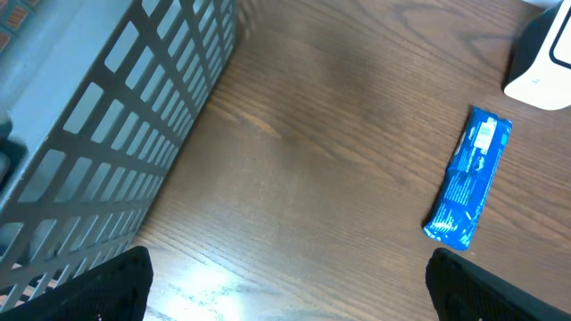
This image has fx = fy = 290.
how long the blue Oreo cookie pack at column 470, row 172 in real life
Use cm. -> 18.3 cm.
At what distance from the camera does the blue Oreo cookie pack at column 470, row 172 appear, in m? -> 0.371 m.
